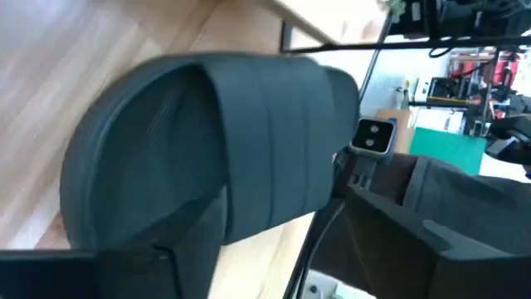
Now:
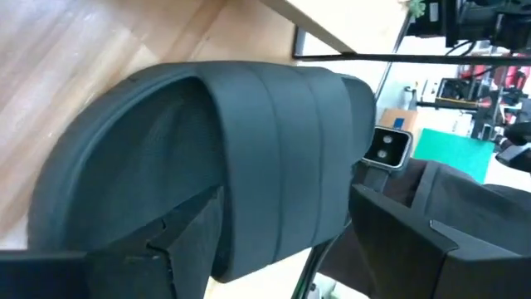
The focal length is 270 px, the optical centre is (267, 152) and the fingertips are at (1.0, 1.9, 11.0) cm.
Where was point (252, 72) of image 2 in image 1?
[246, 61]
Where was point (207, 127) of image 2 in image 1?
[207, 111]
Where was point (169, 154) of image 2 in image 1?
[173, 140]
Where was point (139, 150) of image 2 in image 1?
[147, 137]
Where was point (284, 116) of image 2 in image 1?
[275, 102]
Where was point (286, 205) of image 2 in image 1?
[277, 185]
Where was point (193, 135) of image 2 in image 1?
[195, 115]
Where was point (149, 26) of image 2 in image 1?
[154, 21]
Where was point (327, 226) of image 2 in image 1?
[314, 199]
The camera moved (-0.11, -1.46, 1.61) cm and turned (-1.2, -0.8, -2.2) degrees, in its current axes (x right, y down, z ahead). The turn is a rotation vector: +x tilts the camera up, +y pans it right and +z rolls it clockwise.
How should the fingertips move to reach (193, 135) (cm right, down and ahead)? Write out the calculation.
Same point in image 1: (195, 115)
Lens distortion: small
Without the rotation = (195, 115) rotated by (1.2, 0.8, 2.2) degrees = (200, 107)
Parallax in y = 107 - 135 = -28 px
Pixels from centre = 107 - 152 = -45 px
Depth = (focal length * move down - pixels from centre * move ahead) / parallax = (270 * (-1.46) - (-45) * 1.61) / (-28) = (-394.2 - (-72.45)) / (-28) = -321.75 / (-28) = 11.5 cm
Right of the camera = (x - centre x) * depth / focal length = (193 - 267) * 11.5 / 270 = -3.2 cm
Down from the camera = (y - centre y) * depth / focal length = (135 - 152) * 11.5 / 270 = -0.7 cm
Offset = (right, down, depth) - fingertips = (-3.2, -0.7, 11.5) - (1.0, 1.9, 11.0) = (-4.2, -2.6, 0.5) cm
Between the fingers? no
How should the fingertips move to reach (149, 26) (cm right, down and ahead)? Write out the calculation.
Same point in image 1: (154, 21)
Lens distortion: small, but the point shifts too little to triangulate reliably
Estimated depth ~ 11.1 cm
Right of the camera = (x - centre x) * depth / focal length = (149 - 267) * 11.1 / 270 = -4.9 cm
Down from the camera = (y - centre y) * depth / focal length = (26 - 152) * 11.1 / 270 = -5.2 cm
Offset = (right, down, depth) - fingertips = (-4.9, -5.2, 11.1) - (1.0, 1.9, 11.0) = (-5.9, -7.1, 0.1) cm
Between the fingers? no
